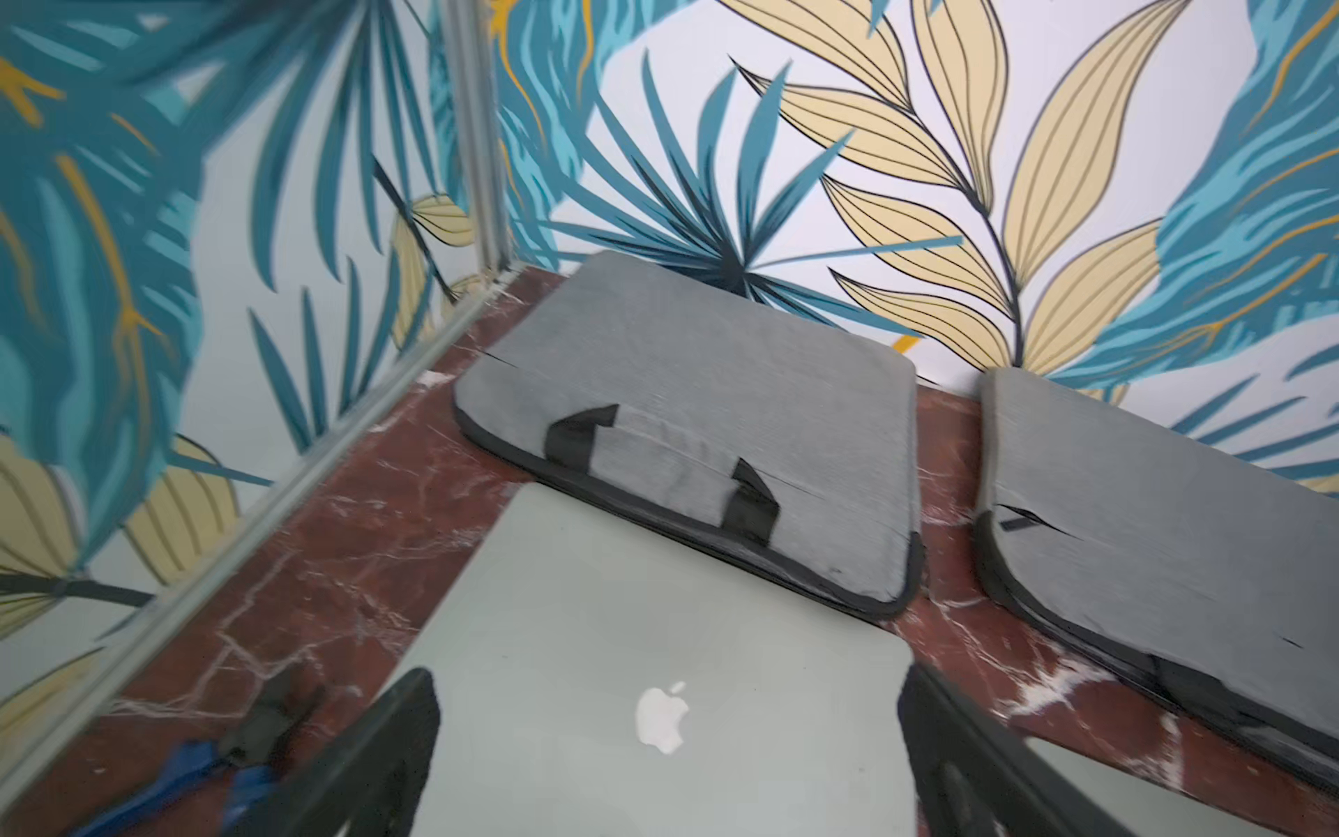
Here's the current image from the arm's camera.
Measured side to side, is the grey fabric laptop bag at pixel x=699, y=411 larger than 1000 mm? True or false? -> false
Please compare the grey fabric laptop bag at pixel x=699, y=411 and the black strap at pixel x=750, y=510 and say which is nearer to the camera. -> the black strap
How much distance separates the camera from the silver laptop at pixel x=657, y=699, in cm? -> ~28 cm
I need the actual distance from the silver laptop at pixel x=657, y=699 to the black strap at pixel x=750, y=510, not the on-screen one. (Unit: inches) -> ~5 in
